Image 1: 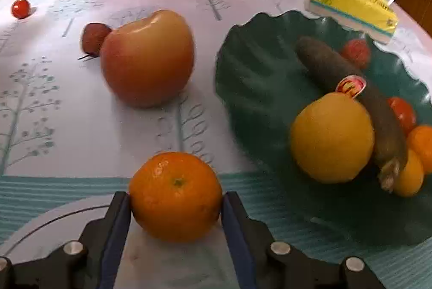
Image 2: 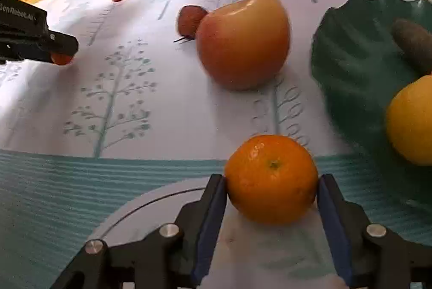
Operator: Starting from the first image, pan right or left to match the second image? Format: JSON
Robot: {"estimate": "left"}
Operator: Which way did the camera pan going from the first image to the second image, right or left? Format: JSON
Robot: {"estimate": "left"}
